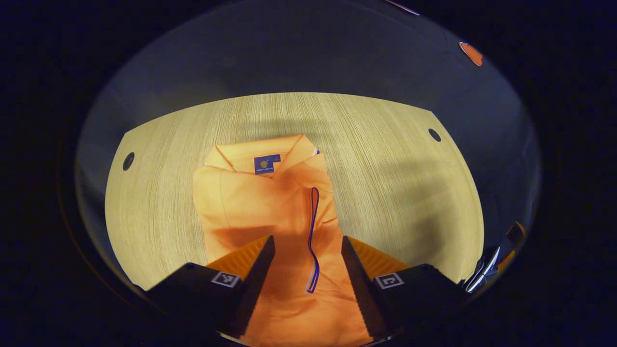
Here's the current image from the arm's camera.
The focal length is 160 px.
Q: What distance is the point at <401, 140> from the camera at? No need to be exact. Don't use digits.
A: Twenty-nine centimetres.
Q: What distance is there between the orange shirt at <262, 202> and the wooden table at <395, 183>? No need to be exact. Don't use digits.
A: Twenty-one centimetres.
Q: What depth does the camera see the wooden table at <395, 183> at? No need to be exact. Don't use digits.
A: Twenty-three centimetres.
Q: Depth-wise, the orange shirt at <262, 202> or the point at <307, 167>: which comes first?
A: The orange shirt at <262, 202>.
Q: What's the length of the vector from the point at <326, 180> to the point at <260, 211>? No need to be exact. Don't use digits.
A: Ten centimetres.
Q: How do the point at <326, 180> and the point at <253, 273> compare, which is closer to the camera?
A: The point at <253, 273>.
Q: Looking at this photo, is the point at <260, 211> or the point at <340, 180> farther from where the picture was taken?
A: The point at <340, 180>.
